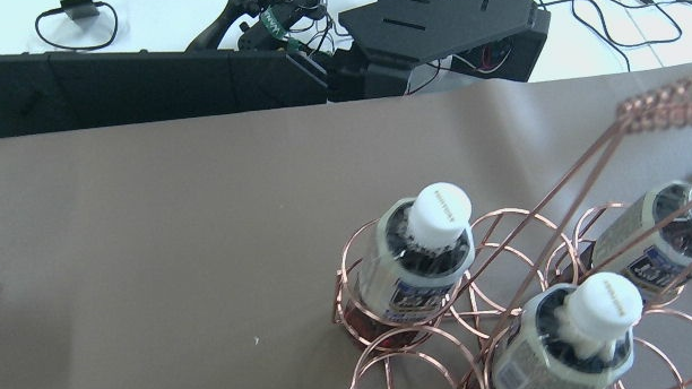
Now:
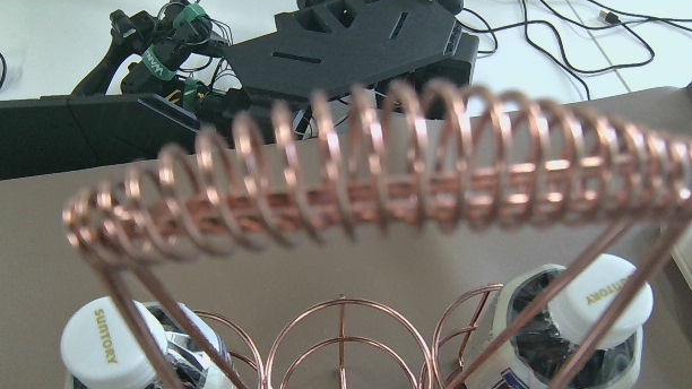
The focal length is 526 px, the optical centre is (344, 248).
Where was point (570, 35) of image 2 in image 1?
[610, 12]
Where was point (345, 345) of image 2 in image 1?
hidden
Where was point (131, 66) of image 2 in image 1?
[242, 25]
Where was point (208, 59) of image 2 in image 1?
[312, 22]
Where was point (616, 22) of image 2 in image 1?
[650, 2]
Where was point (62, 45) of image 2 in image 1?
[161, 2]
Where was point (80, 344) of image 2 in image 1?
[431, 210]
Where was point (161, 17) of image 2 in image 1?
out of view
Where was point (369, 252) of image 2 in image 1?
[478, 188]
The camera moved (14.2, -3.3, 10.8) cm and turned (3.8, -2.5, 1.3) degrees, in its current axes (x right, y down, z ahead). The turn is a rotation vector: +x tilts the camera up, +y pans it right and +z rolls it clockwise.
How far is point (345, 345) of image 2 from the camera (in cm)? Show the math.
Match in image 1: hidden, so can't triangulate
Depth by eye ≈ 39.8 cm
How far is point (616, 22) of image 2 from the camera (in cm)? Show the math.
Match in image 1: (650, 2)
Lens distortion: small
Corrected for the turn = (650, 2) rotated by (-3.8, 2.5, -1.3) degrees = (667, 30)
Disparity in x = 667 − 616 = 51 px
Pixels from centre = 667 − 344 = 323 px
Depth = (focal length × move right − pixels from centre × move ahead) / disparity = (526 × 14.2 − 323 × 10.8) / 51 = (7469.2 − 3488.4) / 51 = 3980.8 / 51 = 78.1 cm
